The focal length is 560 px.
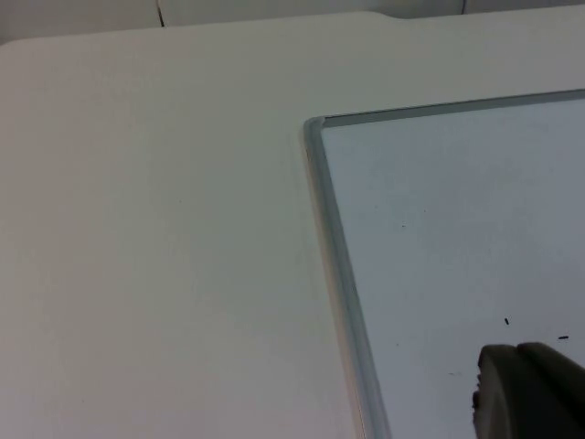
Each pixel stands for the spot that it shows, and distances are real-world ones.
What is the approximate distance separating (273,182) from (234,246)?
8.5 centimetres

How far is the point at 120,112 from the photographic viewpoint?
598mm

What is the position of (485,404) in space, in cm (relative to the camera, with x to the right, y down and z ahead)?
(3.8, 3.6, 11.5)

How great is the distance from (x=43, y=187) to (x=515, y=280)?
42.4 centimetres

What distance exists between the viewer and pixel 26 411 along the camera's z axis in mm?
386

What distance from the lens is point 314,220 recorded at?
500 mm

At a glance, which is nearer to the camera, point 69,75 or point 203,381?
point 203,381

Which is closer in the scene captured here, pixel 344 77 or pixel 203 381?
pixel 203 381

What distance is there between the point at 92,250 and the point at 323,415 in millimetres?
238

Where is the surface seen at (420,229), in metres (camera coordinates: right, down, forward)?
(0.108, 0.000, 0.490)

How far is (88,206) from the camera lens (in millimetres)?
510

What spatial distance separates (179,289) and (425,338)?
0.196 metres

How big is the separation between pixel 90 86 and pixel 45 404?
37.2 cm

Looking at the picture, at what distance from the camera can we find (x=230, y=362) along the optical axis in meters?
0.410

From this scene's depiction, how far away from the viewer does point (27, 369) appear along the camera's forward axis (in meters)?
0.406

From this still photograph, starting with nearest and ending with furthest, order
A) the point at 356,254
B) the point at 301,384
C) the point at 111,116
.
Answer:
the point at 301,384, the point at 356,254, the point at 111,116

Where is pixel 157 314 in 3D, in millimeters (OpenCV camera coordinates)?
(-107, 66, 436)

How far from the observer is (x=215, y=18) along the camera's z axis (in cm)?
72.0

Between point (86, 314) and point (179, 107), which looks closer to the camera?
point (86, 314)

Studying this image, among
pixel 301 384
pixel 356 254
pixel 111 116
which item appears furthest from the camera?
pixel 111 116

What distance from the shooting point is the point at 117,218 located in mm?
500

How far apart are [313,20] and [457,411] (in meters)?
0.527

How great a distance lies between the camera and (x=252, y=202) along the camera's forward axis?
1.688ft
